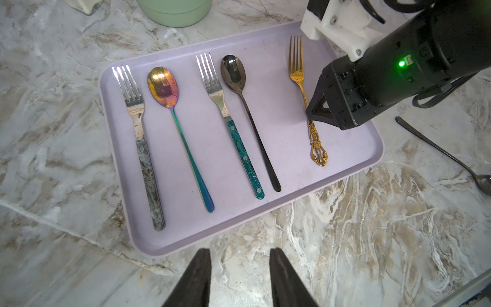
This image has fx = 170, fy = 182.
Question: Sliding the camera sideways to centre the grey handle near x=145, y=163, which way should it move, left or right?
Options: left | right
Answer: left

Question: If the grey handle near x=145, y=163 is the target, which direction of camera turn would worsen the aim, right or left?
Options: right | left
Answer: right

